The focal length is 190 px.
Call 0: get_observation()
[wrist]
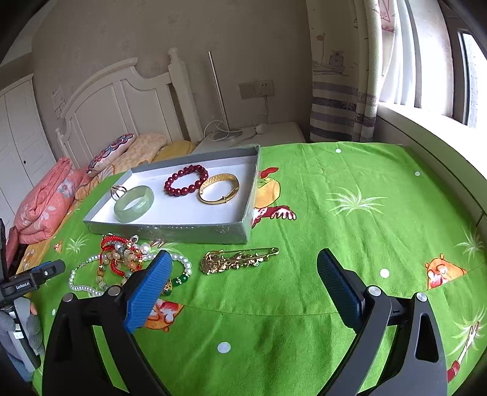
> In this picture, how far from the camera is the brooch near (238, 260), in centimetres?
Approximately 16.8 centimetres.
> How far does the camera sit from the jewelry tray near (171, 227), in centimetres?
Approximately 18.3 centimetres.
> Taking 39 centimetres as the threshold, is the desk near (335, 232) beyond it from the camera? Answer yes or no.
No.
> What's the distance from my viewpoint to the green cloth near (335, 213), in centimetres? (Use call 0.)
Approximately 19.0 centimetres.
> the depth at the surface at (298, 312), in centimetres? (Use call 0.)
Approximately 12.1 centimetres.
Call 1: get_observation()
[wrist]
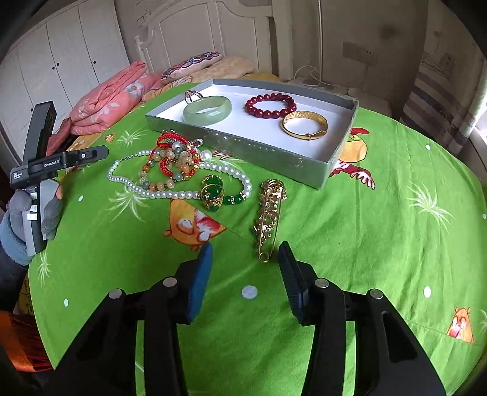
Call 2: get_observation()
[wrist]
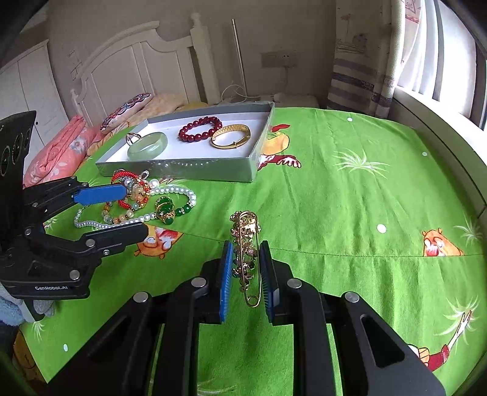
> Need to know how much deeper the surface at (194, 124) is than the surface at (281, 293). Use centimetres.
Approximately 24.9 centimetres.
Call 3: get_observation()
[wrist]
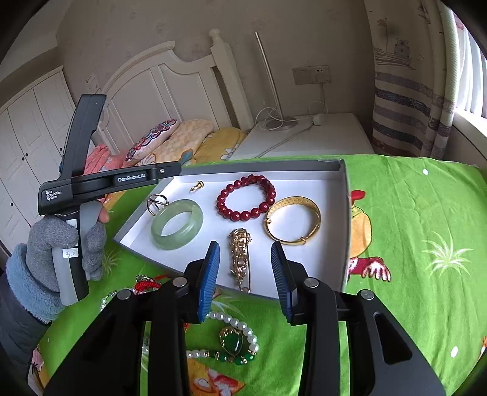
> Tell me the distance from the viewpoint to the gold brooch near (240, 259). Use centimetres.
Approximately 17.4 centimetres.
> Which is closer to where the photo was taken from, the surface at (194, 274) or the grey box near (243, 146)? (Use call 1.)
The surface at (194, 274).
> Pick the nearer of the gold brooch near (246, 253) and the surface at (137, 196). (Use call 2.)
The gold brooch near (246, 253).
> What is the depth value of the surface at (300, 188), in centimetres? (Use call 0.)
Approximately 23.6 centimetres.
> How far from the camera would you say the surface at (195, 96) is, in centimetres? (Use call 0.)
Approximately 89.5 centimetres.
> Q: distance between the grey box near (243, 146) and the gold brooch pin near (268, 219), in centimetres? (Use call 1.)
Approximately 7.6 centimetres.
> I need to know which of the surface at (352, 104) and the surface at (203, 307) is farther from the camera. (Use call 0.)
The surface at (352, 104).
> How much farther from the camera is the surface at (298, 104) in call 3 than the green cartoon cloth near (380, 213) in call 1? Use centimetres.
67.5 centimetres.
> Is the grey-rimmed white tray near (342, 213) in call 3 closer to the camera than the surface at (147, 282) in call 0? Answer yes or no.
No.
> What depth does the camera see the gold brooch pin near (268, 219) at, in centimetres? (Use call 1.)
Approximately 14.5 centimetres.
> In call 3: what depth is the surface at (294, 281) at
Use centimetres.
Approximately 7.5 centimetres.
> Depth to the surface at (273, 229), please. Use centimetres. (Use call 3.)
Approximately 19.4 centimetres.
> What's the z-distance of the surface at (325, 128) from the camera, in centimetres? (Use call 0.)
Approximately 61.3 centimetres.
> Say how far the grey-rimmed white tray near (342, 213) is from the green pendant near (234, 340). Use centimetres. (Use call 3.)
Approximately 15.2 centimetres.
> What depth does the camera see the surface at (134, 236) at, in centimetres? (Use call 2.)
Approximately 12.1 centimetres.
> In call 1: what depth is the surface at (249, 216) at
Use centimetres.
Approximately 15.1 centimetres.
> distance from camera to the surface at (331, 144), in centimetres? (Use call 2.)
Approximately 22.8 centimetres.
